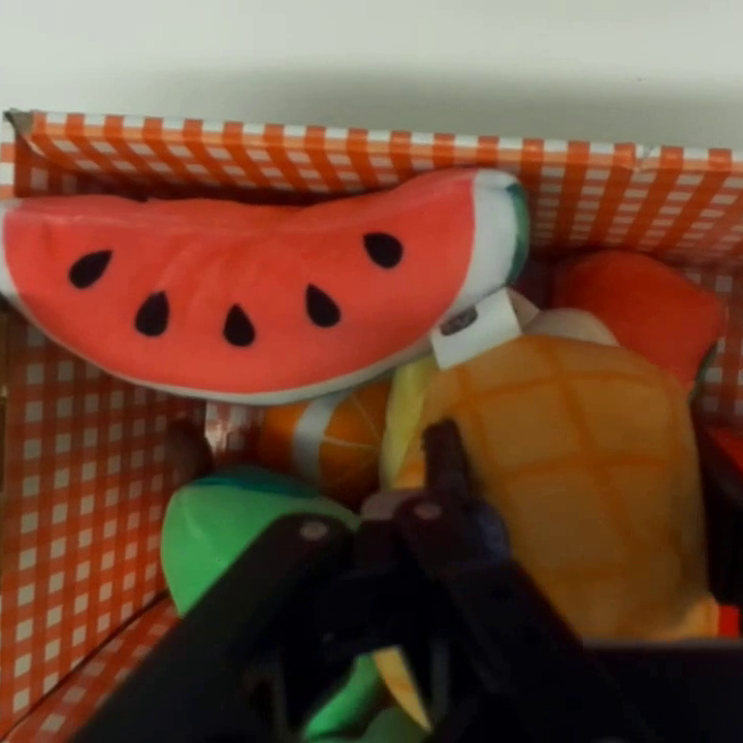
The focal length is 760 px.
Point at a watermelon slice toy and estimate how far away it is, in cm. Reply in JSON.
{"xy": [236, 302], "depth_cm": 19.0}
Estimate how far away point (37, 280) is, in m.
0.186
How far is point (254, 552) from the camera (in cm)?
11.2
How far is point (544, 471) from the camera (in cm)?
15.0
